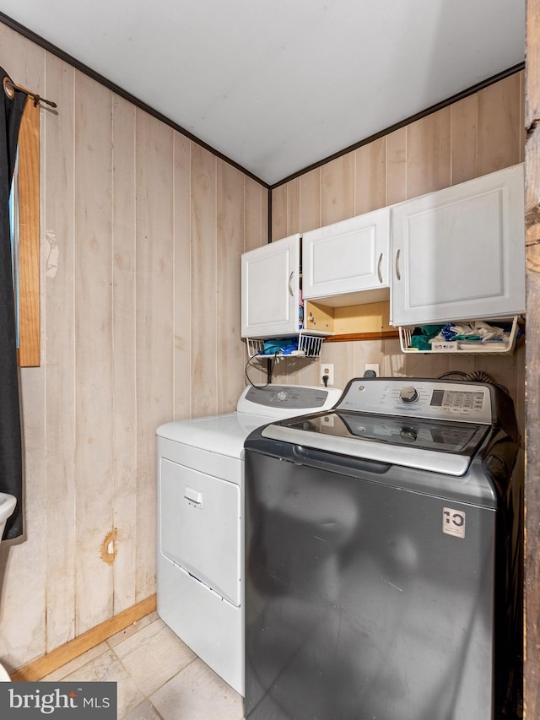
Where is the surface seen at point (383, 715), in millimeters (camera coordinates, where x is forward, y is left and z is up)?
(826, -275, -860)

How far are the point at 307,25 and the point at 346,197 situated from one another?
2.67 ft

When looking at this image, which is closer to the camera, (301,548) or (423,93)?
(301,548)

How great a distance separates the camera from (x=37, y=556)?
131cm

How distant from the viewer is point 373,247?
5.04 feet

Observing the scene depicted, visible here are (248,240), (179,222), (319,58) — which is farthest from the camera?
(248,240)

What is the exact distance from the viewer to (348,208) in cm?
195

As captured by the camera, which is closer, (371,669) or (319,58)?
(371,669)

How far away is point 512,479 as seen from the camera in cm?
83

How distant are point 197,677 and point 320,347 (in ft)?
5.30

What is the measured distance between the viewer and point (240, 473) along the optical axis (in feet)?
3.98

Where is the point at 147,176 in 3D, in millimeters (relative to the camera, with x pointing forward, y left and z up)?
(1665, 600, 894)

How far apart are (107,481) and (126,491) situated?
0.11 meters

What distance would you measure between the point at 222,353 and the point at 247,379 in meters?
0.28

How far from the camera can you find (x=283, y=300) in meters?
1.86

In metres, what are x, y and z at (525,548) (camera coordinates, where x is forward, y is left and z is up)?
(0.52, -0.39, -0.29)

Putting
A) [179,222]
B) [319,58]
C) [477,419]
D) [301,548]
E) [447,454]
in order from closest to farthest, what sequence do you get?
[447,454], [301,548], [477,419], [319,58], [179,222]

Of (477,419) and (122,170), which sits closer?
(477,419)

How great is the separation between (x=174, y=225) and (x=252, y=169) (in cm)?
76

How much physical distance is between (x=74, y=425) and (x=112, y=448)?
20 cm

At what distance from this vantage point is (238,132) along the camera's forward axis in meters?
1.85

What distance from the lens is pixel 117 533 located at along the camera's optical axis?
1.54 metres

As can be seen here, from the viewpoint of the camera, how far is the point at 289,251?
1.83 m
